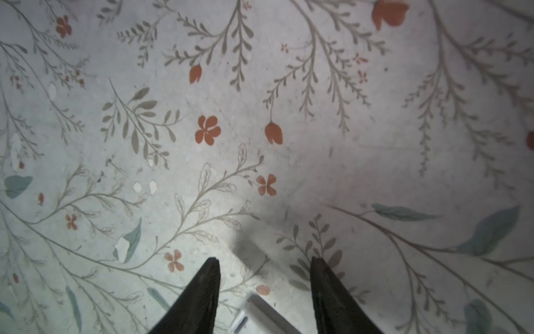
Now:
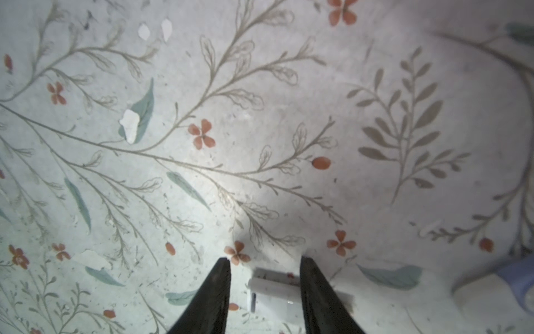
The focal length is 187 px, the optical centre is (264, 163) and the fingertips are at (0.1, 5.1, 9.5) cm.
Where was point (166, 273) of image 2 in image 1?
out of view
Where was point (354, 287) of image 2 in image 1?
out of view
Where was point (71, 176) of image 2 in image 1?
[71, 285]
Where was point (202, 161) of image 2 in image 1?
[174, 281]
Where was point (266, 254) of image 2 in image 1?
out of view
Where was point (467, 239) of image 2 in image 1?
out of view
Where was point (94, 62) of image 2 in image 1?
[101, 203]
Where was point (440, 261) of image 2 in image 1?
out of view
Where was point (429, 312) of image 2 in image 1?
out of view
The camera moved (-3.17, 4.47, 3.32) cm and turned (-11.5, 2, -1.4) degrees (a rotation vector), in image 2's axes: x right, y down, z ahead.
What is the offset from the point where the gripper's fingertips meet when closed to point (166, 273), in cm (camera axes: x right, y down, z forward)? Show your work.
Match in image 1: out of view, so can't triangulate
Depth by eye ≈ 11.7 cm
Right of the camera ≈ -6.2 cm
Down from the camera ≈ 6.4 cm
Offset = (right, down, depth) - fingertips = (-6.2, 6.4, 11.7) - (0.1, 5.1, 9.5) = (-6.3, 1.3, 2.2) cm
Would the fingertips close on that exact spot? no
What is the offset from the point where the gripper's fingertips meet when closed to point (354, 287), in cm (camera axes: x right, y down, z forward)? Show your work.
Match in image 1: out of view, so can't triangulate
Depth by eye ≈ 9.4 cm
Right of the camera ≈ 4.5 cm
Down from the camera ≈ 5.8 cm
Offset = (right, down, depth) - fingertips = (4.5, 5.8, 9.4) - (0.1, 5.1, 9.5) = (4.4, 0.7, -0.1) cm
Would the fingertips close on that exact spot? maybe
